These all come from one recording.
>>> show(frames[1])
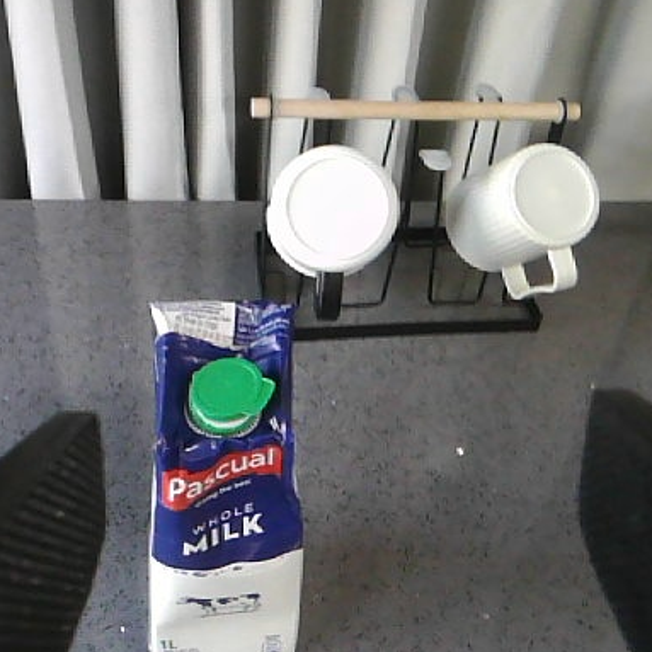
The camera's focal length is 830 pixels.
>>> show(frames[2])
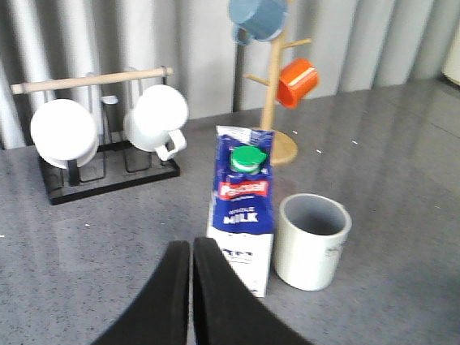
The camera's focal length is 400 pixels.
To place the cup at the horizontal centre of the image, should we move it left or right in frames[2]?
Left.
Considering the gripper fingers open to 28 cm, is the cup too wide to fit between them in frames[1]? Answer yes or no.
No.
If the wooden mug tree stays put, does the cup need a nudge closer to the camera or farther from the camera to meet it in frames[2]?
Farther.
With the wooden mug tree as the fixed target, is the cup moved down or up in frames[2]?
Up.
